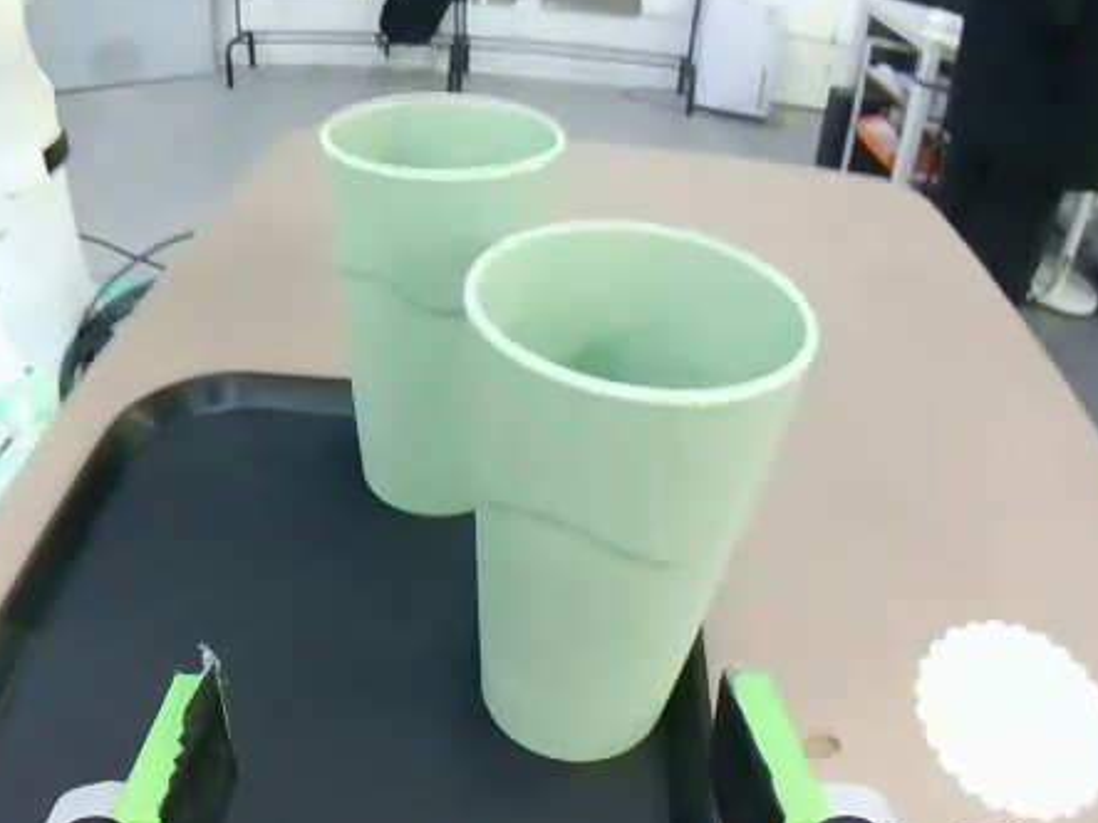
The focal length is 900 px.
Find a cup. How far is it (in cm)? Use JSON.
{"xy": [640, 360], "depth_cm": 26.1}
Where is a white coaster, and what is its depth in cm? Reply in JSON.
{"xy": [1014, 717], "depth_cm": 29.7}
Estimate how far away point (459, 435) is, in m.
0.348
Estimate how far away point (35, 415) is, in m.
0.636
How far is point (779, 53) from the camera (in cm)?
340.0
